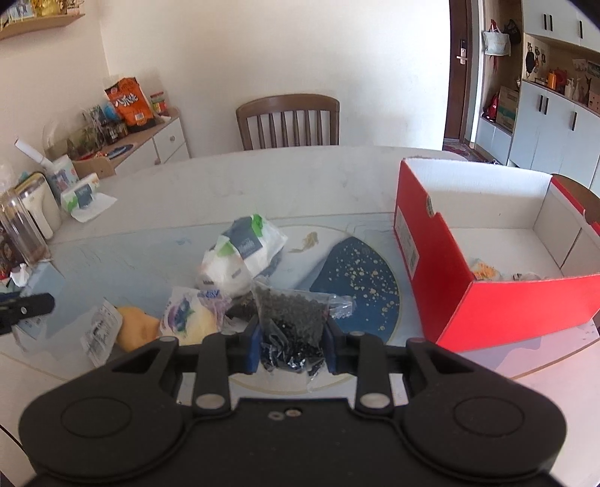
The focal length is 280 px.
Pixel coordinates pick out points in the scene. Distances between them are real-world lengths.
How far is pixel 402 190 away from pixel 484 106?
2.987 meters

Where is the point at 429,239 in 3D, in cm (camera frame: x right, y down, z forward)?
(13.1, -1.6, 24.8)

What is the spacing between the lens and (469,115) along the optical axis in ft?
7.644

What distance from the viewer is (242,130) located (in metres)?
1.143

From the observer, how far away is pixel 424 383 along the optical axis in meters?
0.063

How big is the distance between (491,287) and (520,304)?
0.169 ft

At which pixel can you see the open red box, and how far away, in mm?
(498,299), 174 mm

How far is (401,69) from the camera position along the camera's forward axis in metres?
0.982

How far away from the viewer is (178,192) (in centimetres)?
53.5

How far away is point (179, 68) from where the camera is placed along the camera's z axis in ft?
3.219

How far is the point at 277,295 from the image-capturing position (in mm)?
143

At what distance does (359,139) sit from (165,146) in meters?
0.885

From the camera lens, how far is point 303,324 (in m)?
0.133

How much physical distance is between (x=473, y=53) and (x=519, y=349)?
3.170m

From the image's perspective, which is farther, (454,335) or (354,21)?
(354,21)

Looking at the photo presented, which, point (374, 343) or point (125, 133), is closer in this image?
point (374, 343)

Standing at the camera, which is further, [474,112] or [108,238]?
[474,112]

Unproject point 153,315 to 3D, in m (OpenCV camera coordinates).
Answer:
(-0.172, 0.072, 0.307)
